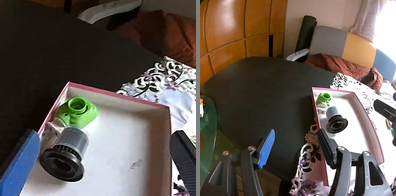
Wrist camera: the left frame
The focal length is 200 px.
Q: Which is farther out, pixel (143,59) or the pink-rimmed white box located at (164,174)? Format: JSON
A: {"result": "pixel (143,59)"}
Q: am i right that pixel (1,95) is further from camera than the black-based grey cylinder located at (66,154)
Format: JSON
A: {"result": true}
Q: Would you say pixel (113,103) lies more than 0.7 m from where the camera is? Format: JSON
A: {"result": false}
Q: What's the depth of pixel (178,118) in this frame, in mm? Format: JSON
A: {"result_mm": 354}
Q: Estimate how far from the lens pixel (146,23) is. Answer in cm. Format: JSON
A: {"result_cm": 83.1}
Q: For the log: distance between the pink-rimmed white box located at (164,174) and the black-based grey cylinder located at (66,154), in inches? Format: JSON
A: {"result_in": 5.6}
